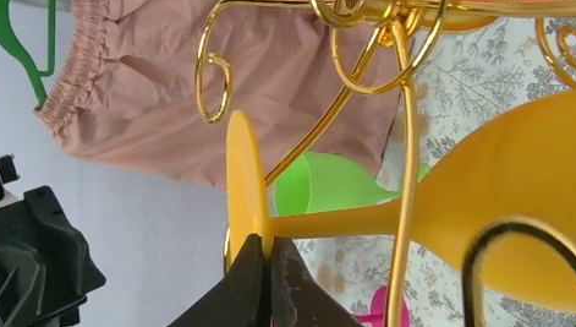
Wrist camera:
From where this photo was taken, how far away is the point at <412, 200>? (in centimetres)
Around 16.9 centimetres.

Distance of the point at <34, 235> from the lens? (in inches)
Around 15.6 inches.

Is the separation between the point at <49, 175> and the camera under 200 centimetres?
Yes.

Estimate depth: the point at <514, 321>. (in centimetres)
Around 49.0 centimetres.

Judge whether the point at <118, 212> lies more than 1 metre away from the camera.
No.

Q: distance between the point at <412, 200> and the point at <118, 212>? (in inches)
Around 27.4 inches.

